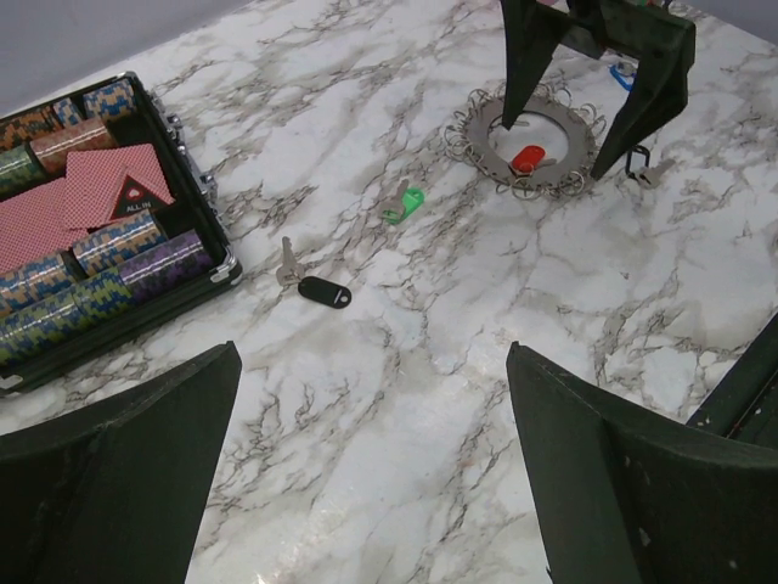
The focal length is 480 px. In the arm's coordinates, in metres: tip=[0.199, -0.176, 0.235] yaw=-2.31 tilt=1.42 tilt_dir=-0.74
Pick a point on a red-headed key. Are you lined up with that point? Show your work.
Red-headed key: at (528, 158)
Going straight down, the gripper lands at: (393, 484)
Offset right in the image ≈ 0.138 m
Offset up in the image ≈ 0.309 m
Image right, in the arm's axes = (cos(yaw), sin(yaw)) = (cos(-2.31), sin(-2.31)) = (-0.674, -0.739)
Image up, in the arm's axes = (-sin(yaw), cos(yaw)) = (0.739, -0.674)
Move = offset right * image right + offset up * image up = 0.138 * (-0.674, -0.739) + 0.309 * (0.739, -0.674) = (0.135, -0.310) m
New position = tip + move = (0.199, -0.176) + (0.135, -0.310) = (0.334, -0.486) m
Distance to move = sqrt(0.135^2 + (-0.310)^2) = 0.338 m
Lined up (within 0.02 m)? 0.338 >= 0.02, so no
